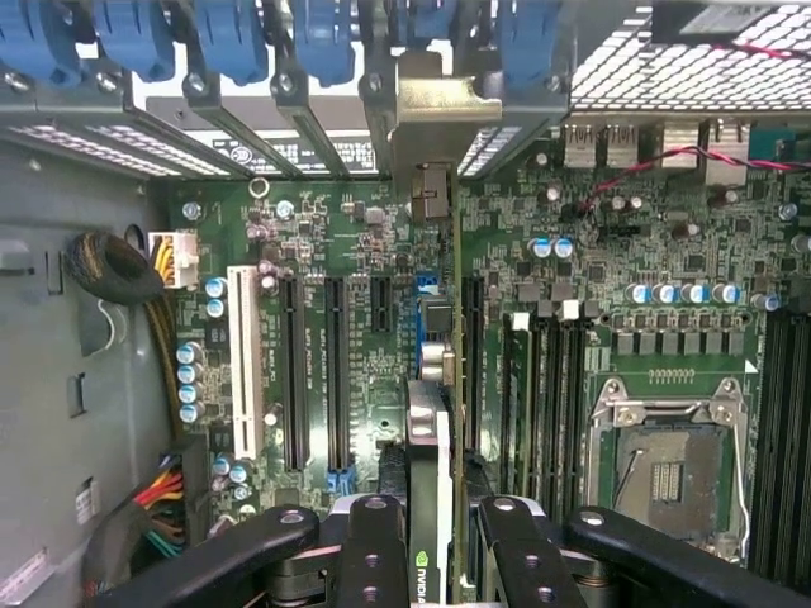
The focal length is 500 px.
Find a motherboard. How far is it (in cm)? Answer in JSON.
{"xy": [617, 307], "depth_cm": 23.0}
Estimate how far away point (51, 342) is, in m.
0.16
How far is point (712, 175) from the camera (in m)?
0.20
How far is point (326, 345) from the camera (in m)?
0.23
